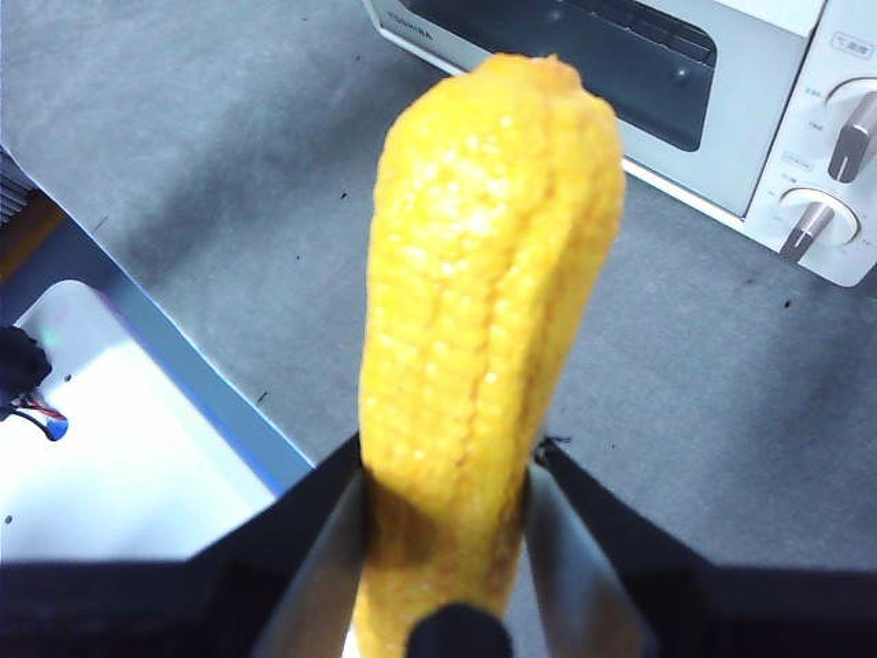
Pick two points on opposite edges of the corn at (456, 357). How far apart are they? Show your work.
Actual span ~ 3.2 cm
Opposite edges: (364, 349), (561, 367)
Apparent span = sqrt((561 - 364)**2 + (367 - 349)**2) = 198 px
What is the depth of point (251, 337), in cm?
44.6
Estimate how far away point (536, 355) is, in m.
0.094
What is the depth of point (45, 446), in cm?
45.7
